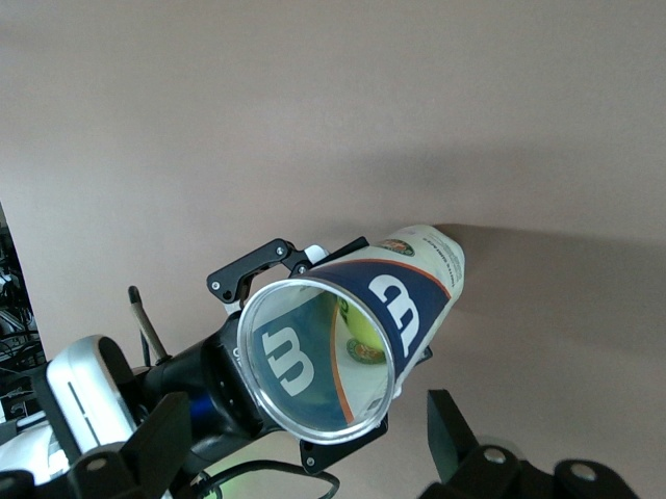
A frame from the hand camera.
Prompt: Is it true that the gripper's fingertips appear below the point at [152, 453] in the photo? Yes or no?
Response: no

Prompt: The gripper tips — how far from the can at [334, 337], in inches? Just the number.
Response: 2.6

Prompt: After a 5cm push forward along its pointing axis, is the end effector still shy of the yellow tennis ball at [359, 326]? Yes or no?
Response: yes

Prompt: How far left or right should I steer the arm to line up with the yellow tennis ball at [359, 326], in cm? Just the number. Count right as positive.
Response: 2.5

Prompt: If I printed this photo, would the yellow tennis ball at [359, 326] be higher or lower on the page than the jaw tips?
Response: higher

